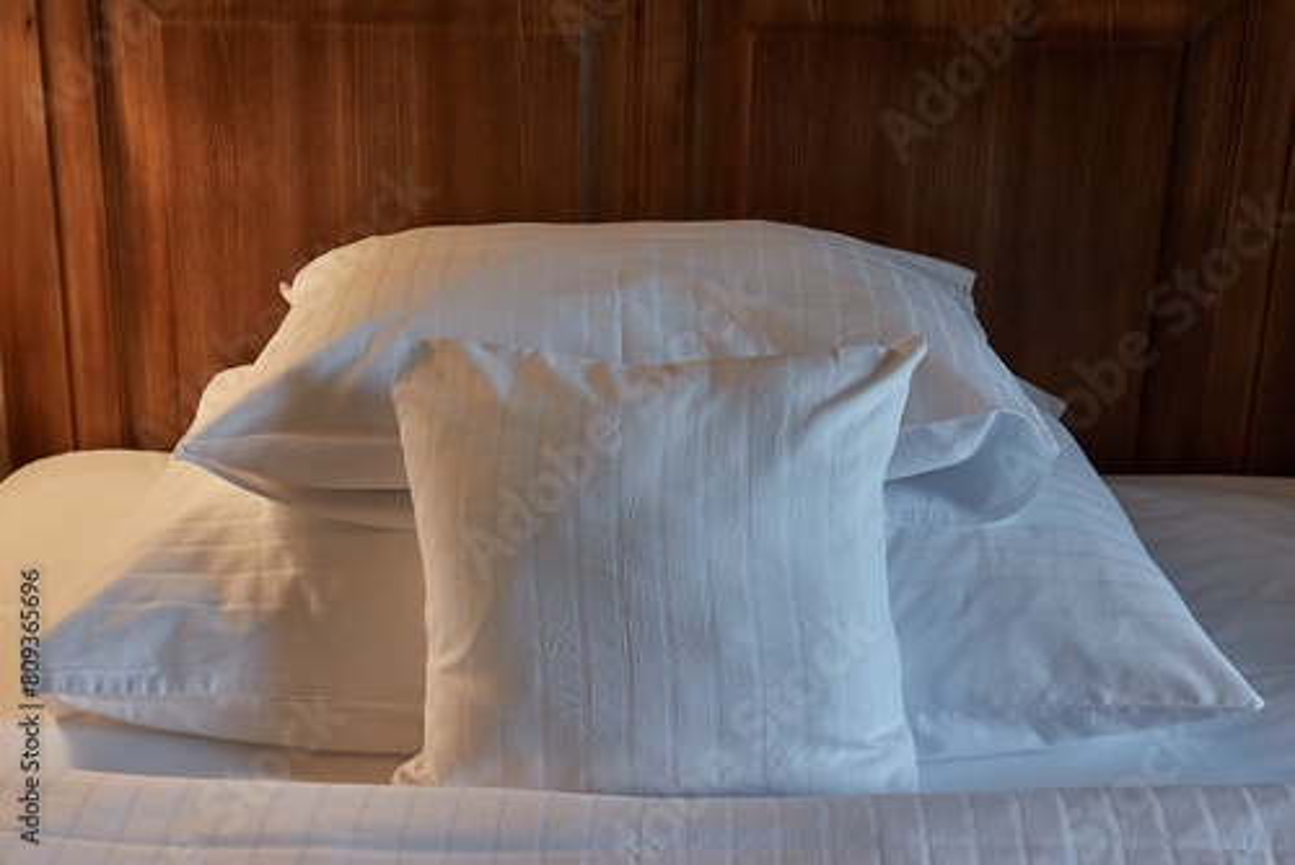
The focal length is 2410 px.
Camera-to-white pillow near (612, 317) range?

The z-distance from the camera to the white pillow near (612, 317) is 2.0 meters.

